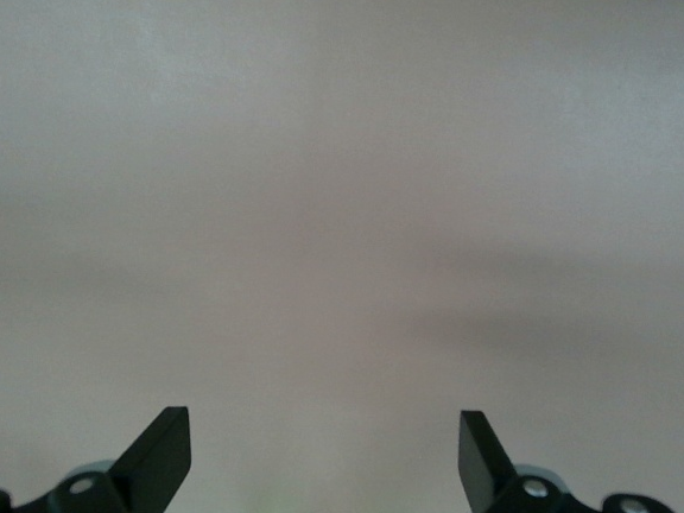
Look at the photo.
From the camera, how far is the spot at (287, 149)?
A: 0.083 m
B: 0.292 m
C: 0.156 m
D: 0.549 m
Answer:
D
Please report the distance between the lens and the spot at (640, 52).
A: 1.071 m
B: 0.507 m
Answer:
B
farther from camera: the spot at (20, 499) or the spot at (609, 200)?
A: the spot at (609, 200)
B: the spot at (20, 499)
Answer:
B
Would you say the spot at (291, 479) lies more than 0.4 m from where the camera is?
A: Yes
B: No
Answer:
A
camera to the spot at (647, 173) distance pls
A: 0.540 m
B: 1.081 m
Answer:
A
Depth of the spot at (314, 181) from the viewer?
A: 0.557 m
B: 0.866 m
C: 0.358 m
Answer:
A
